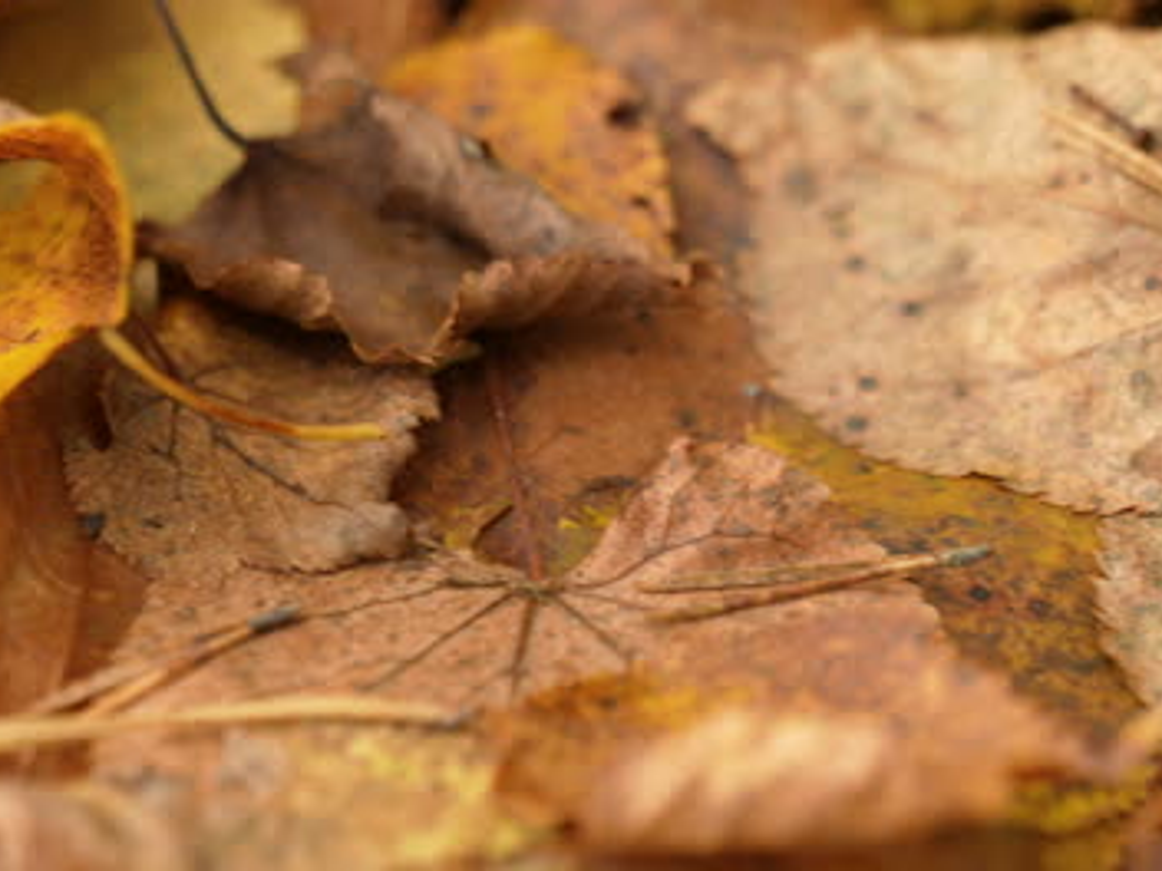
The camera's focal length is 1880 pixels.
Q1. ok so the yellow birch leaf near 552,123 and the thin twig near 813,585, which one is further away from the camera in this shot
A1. the yellow birch leaf

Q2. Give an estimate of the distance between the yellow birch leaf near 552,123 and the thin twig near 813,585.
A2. 5.8 centimetres

